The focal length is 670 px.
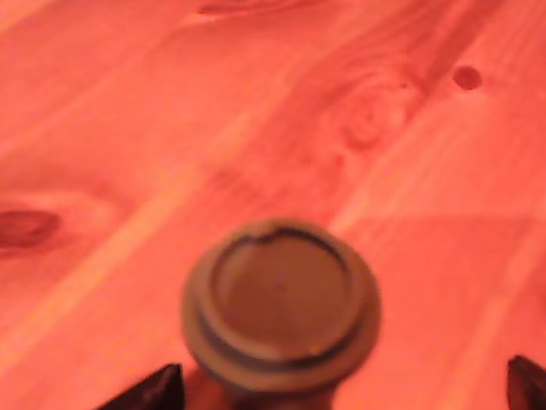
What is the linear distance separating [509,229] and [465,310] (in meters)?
0.032

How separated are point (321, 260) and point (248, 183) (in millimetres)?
75

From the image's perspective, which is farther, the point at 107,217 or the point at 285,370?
the point at 107,217

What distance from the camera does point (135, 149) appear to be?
20.3 centimetres

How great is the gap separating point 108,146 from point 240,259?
95mm

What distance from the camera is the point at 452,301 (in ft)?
0.545

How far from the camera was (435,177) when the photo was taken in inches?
7.72

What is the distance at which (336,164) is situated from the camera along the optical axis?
199 mm

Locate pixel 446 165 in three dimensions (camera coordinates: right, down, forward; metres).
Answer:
(0.052, -0.012, 0.200)

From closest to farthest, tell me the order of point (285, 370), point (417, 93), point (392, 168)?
1. point (285, 370)
2. point (392, 168)
3. point (417, 93)

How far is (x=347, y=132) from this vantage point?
8.24 inches

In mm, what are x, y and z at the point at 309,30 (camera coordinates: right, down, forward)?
(13, -63, 247)

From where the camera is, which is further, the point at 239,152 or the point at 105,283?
the point at 239,152

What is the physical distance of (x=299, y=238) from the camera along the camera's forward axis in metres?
0.126

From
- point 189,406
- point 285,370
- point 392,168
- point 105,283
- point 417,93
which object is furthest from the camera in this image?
point 417,93

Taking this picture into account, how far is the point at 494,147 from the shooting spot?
8.07 inches

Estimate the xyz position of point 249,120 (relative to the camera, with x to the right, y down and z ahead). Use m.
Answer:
(-0.007, -0.026, 0.213)

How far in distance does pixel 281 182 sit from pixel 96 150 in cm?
5.5

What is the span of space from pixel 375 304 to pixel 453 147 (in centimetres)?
9.9

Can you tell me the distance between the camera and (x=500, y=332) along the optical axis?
0.160 m

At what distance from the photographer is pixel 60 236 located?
18.0 cm

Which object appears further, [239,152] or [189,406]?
[239,152]

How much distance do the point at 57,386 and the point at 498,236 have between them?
0.383 feet
